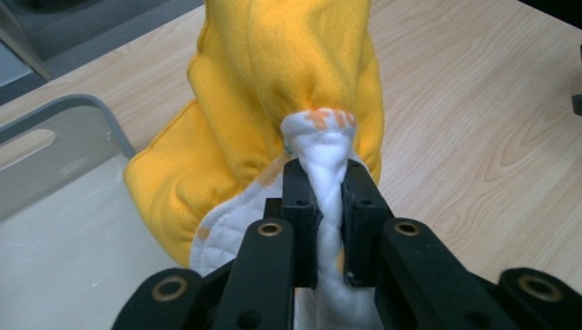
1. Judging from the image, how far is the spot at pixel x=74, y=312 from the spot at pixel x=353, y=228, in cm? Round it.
30 cm
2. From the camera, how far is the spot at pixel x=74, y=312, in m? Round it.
0.26 m
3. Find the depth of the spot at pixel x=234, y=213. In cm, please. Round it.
13 cm
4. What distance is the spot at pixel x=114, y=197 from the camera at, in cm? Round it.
31 cm
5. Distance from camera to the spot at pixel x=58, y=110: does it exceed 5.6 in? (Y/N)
Y
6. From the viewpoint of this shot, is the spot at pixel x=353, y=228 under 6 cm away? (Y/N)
N
